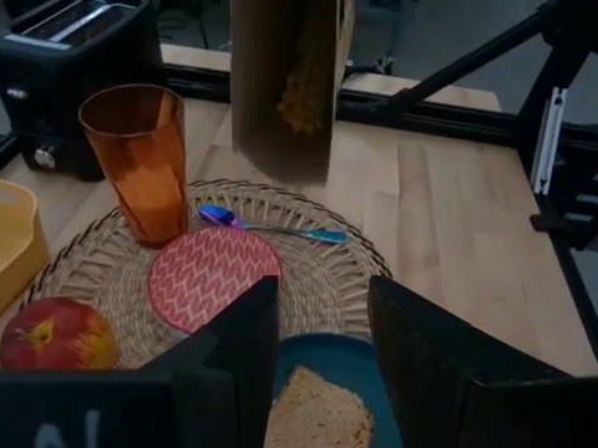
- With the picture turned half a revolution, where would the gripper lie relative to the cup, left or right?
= left
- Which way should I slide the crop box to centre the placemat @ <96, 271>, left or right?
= left
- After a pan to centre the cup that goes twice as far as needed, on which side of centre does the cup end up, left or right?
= right
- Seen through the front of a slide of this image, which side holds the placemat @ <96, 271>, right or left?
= left
